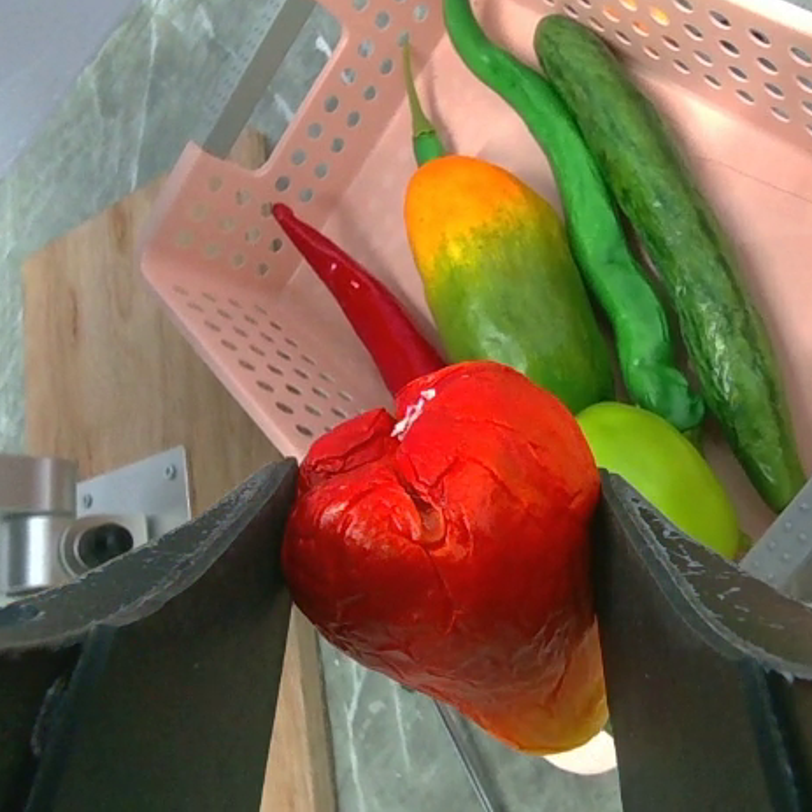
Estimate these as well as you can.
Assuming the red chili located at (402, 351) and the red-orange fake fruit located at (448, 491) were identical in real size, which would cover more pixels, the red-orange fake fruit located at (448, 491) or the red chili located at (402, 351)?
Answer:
the red-orange fake fruit
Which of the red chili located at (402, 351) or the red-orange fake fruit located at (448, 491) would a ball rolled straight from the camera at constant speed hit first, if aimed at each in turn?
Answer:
the red-orange fake fruit
